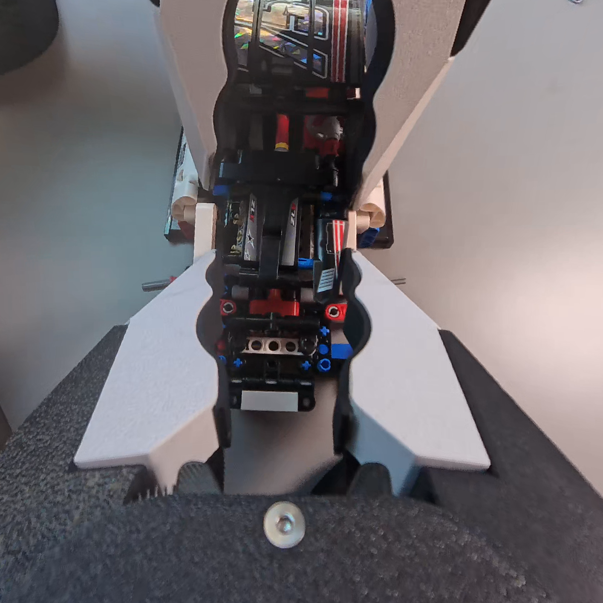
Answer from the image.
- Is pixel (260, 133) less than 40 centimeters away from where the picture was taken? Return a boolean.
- true
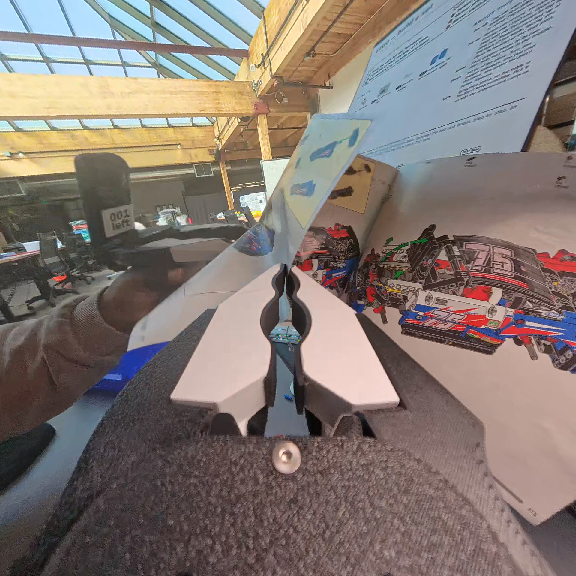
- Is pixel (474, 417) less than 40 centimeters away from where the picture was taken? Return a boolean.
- true
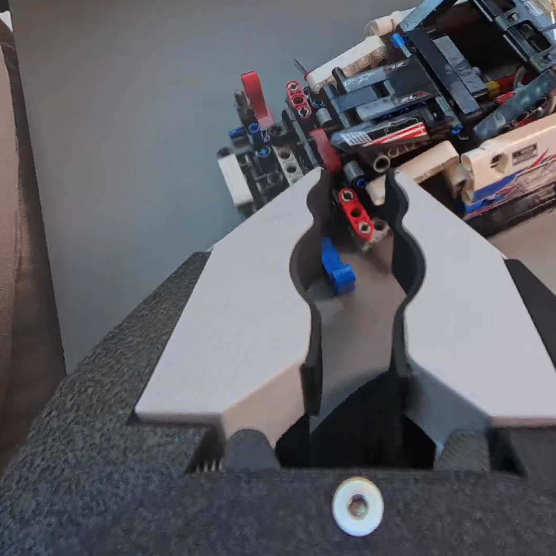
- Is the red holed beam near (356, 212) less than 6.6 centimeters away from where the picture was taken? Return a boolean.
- false
